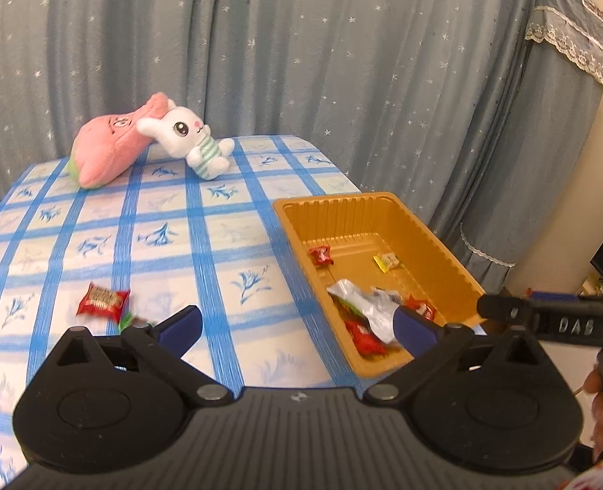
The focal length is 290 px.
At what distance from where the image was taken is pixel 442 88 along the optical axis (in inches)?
35.13

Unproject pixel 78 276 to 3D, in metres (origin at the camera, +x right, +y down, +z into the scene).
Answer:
(-0.309, 0.046, 0.319)

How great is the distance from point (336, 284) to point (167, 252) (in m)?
0.238

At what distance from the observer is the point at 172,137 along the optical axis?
0.446 m

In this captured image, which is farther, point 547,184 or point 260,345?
point 547,184

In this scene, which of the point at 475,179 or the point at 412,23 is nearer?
the point at 412,23

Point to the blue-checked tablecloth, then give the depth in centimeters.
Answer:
(212, 240), 41.9 centimeters

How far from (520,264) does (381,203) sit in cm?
131.2

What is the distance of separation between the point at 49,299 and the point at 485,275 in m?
1.548

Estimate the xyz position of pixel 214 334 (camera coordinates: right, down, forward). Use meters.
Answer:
(-0.097, 0.101, 0.308)

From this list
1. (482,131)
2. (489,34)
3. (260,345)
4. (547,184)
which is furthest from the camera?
(482,131)

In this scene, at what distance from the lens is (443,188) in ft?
3.696

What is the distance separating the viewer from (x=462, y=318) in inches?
13.41

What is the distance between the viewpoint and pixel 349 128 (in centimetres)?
87.6

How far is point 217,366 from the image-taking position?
11.00 inches

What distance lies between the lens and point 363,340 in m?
0.292

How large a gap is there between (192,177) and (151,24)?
388mm

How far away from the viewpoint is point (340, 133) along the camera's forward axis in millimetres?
887
